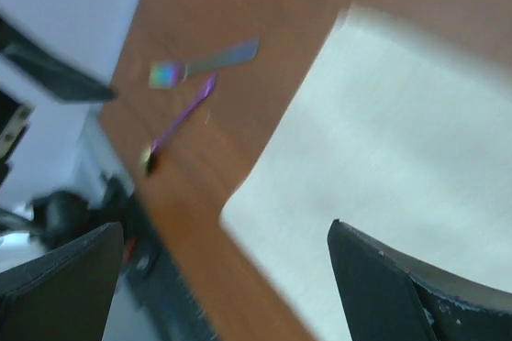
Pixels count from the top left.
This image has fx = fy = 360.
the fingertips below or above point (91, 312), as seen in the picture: Above.
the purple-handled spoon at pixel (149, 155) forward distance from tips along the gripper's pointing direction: 311 millimetres.
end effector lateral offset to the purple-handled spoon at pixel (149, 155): Left: 122 millimetres.
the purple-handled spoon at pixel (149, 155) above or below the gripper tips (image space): Above.
